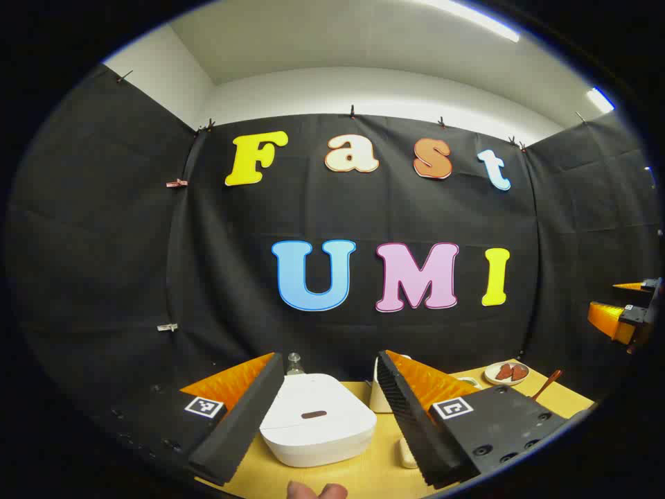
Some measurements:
How far away from the viewer does point <194, 213> sit in centimeters?

85.8

How far away from the viewer does point <501, 219> sit in centimeters?

83.7

How far away from the viewer does point <199, 109> sit in centimeters?

91.0

How far away from the viewer does point <316, 388> sit in centimeters?

49.4

How far away from the viewer does point <353, 273> sit in centimeters?

84.3

How far away from the viewer does point <183, 335> sit in centimeters?

78.5

How far from the camera would you say point <326, 298> is in centimeters?

83.5

Report the point-to-point distance between point <326, 298> and point <353, 273>. Answer in centimeters.

15.1

